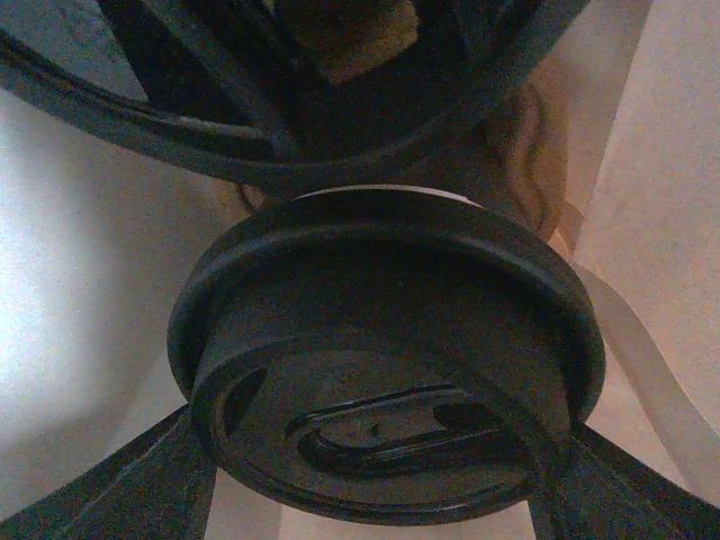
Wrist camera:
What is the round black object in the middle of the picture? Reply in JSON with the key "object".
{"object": "plastic cup lid"}
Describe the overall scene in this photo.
A close, dim and grainy view looks down on a takeout-style cup with a black plastic lid. A dark curved frame with spokes crosses the top of the picture, and pale, plain surfaces lie on either side. Dark parts also reach in from the lower left and lower right.
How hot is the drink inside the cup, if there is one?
The photo can't show the temperature, or even whether there is a drink inside.
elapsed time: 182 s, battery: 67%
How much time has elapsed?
182 s
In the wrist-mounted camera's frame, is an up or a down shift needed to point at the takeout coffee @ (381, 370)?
Camera frame says up.
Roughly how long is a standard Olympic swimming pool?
50 metres
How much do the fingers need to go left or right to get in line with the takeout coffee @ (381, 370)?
Approximately 2 mm to the right.
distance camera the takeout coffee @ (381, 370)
Somewhere near 79 mm.
